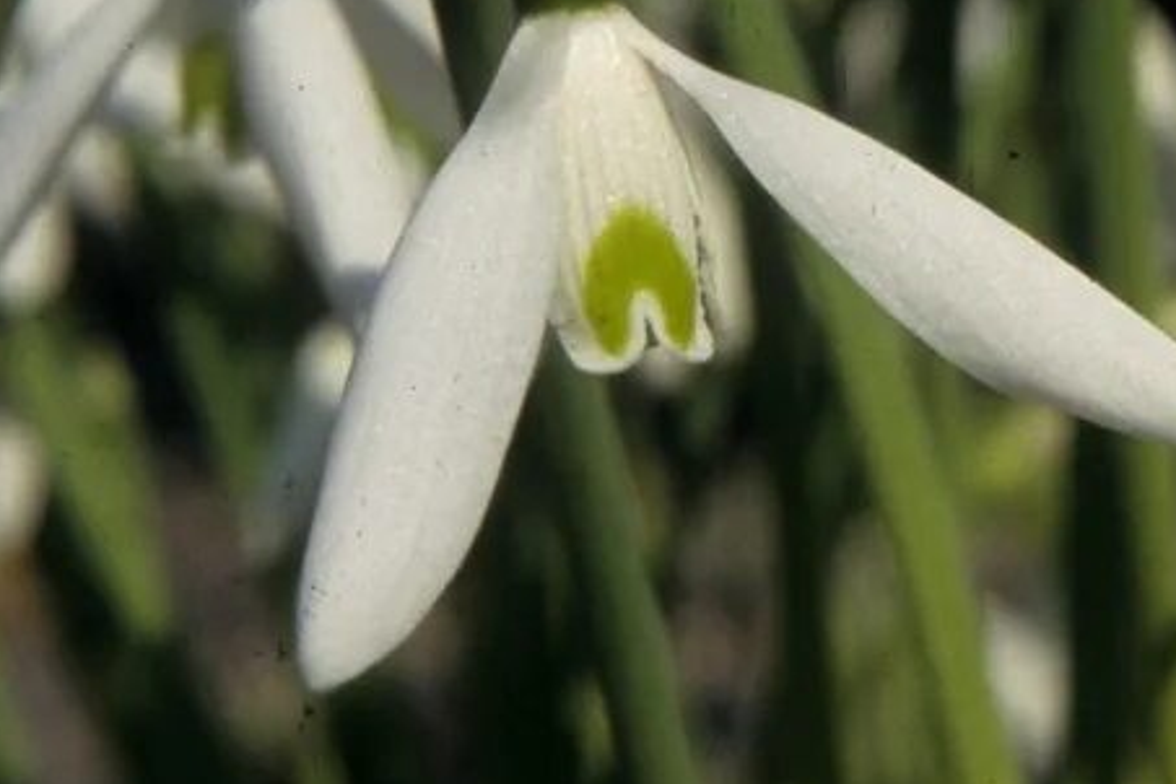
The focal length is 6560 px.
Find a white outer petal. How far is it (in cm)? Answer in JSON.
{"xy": [434, 372], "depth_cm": 20.6}
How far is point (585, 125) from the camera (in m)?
0.21
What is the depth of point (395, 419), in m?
0.20
